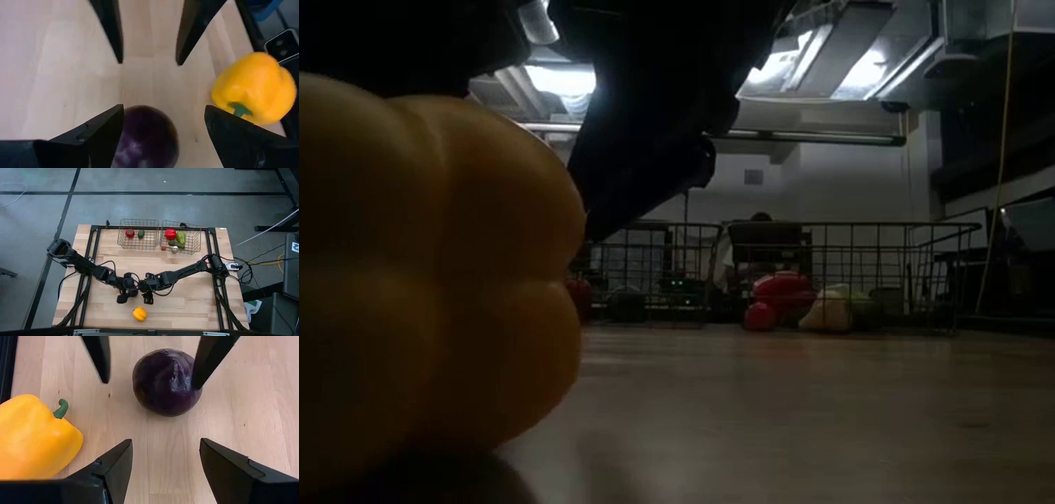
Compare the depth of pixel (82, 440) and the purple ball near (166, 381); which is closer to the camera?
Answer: The purple ball near (166, 381).
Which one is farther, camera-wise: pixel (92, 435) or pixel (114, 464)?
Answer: Pixel (92, 435).
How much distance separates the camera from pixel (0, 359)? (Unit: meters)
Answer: About 0.223 m.
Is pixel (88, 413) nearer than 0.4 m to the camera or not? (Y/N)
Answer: Y.
